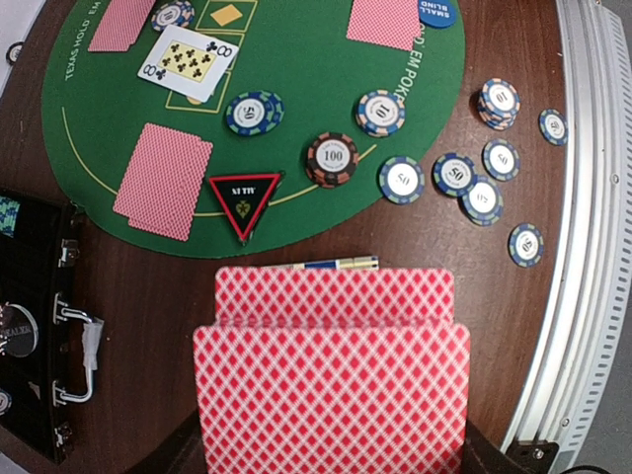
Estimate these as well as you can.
From where the picture was taken, point (411, 214) is about 0.271 m away.
The distance from the camera to point (599, 312) comes out to 0.268 m.
The range from the camera to point (193, 83) is 0.267 m.
The distance of point (328, 153) from point (599, 312) is about 0.326 m.
